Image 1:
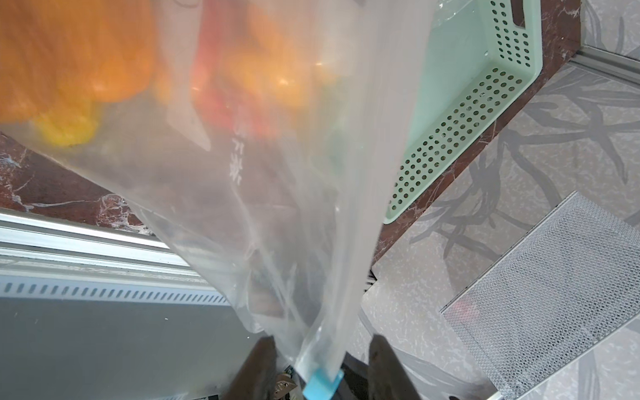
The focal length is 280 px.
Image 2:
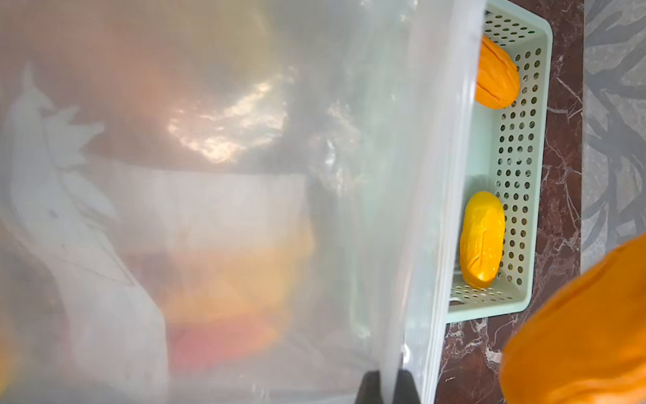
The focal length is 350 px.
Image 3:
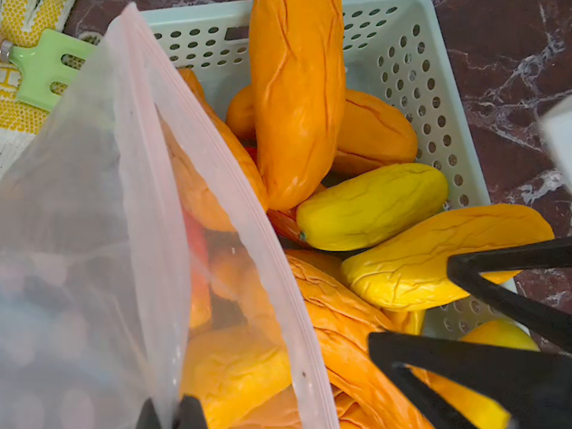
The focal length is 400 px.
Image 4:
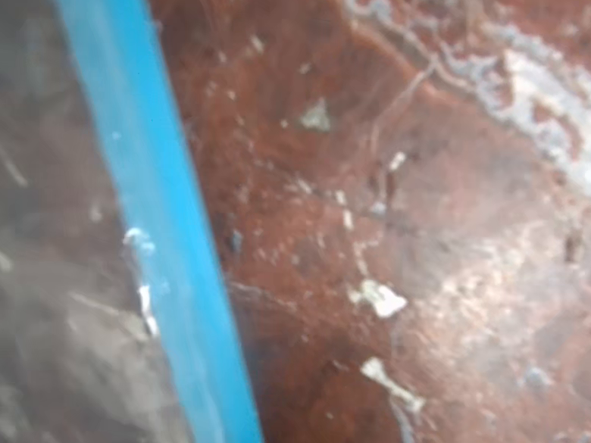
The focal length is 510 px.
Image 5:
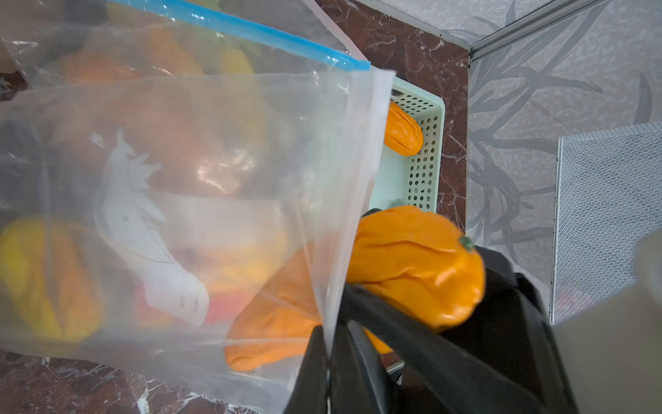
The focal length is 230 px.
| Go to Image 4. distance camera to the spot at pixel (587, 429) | 0.09 metres. |
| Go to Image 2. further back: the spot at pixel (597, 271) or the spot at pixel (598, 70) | The spot at pixel (598, 70). |
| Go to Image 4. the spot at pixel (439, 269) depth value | 0.08 metres. |
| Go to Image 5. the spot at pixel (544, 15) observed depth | 0.51 metres. |
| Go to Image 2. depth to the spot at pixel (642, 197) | 0.52 metres. |
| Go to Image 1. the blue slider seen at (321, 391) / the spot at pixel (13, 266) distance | 0.44 metres. |
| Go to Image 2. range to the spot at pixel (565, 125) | 0.53 metres. |
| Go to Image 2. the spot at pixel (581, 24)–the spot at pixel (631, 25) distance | 0.09 metres. |
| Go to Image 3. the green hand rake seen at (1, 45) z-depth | 0.28 metres. |
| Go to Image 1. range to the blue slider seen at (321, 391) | 0.11 metres. |
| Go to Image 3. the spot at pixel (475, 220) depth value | 0.30 metres. |
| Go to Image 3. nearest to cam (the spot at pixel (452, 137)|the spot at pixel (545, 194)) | The spot at pixel (452, 137). |
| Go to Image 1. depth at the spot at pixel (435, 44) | 0.41 metres. |
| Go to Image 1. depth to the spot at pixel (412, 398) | 0.07 metres. |
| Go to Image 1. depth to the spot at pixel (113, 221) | 0.37 metres. |
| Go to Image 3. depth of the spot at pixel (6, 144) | 0.28 metres. |
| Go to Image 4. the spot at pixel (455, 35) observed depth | 0.08 metres. |
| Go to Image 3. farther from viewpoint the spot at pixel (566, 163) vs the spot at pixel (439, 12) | The spot at pixel (439, 12). |
